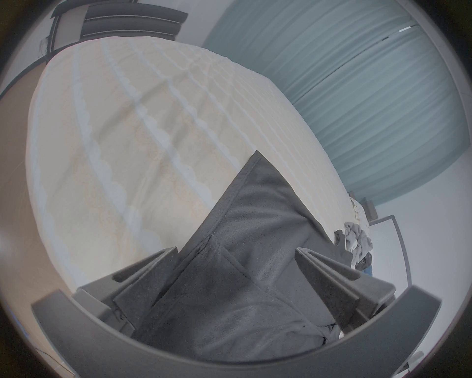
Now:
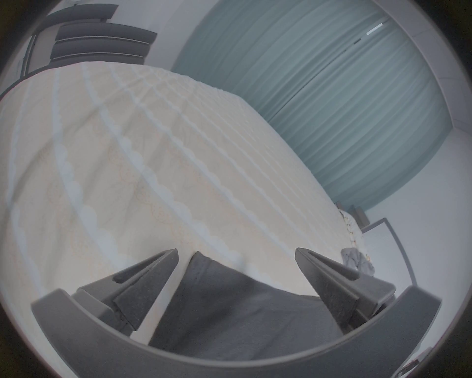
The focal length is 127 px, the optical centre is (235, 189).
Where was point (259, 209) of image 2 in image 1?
[283, 154]
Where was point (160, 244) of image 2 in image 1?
[238, 145]
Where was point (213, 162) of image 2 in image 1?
[257, 120]
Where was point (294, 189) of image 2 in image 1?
[309, 158]
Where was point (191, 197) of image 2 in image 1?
[249, 132]
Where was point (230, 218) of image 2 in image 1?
[268, 150]
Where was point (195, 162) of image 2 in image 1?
[248, 117]
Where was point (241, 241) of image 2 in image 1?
[273, 162]
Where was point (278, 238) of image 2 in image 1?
[294, 175]
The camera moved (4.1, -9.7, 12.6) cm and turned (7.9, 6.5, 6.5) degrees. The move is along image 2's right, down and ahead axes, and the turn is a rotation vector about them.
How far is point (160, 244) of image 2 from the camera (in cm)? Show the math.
Match in image 1: (238, 145)
Lens distortion: too large to triangulate
Estimated depth: about 10.2 cm
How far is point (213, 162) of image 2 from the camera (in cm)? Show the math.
Match in image 1: (257, 120)
Lens distortion: too large to triangulate
Estimated depth: about 22.0 cm
